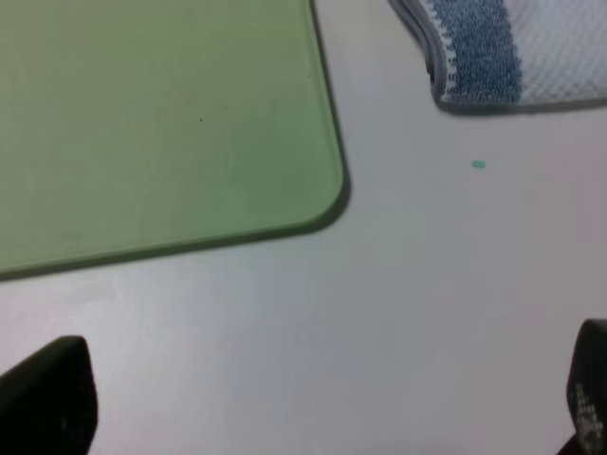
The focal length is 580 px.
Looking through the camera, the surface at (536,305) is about 34 centimetres away.
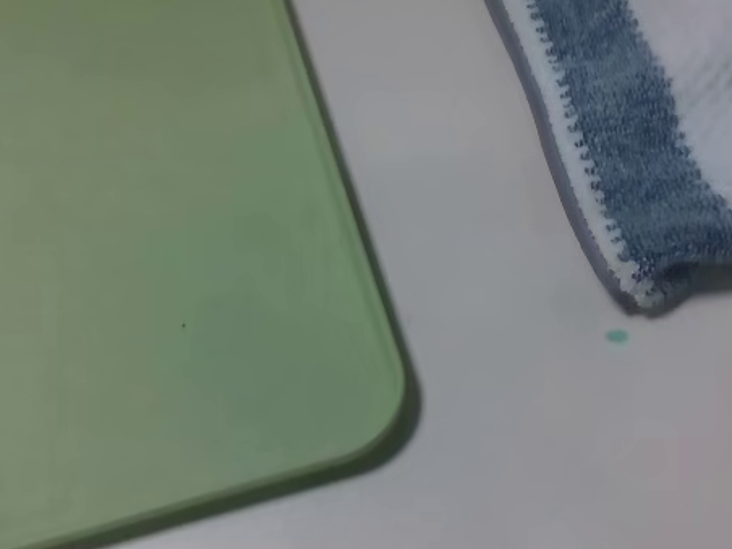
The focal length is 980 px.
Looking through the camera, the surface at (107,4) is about 54 centimetres away.
